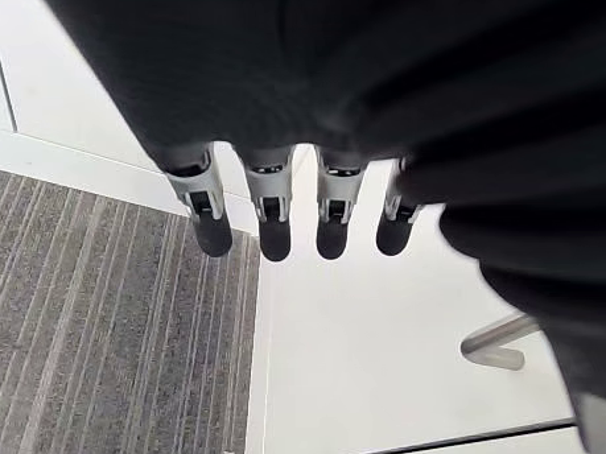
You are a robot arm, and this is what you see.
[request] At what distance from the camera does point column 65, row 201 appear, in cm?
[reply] 66.6 cm
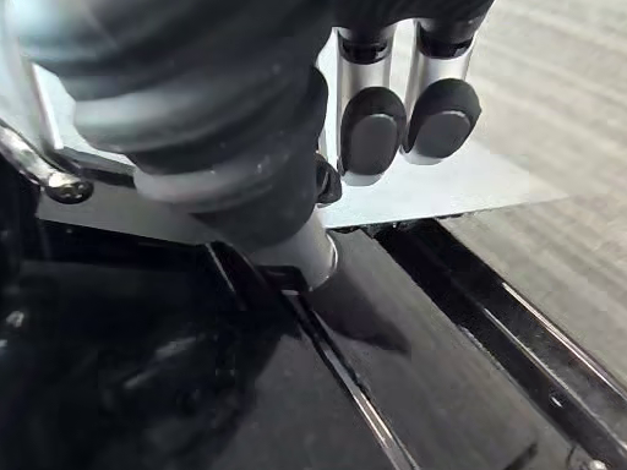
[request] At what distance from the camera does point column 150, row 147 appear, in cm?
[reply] 7.3 cm
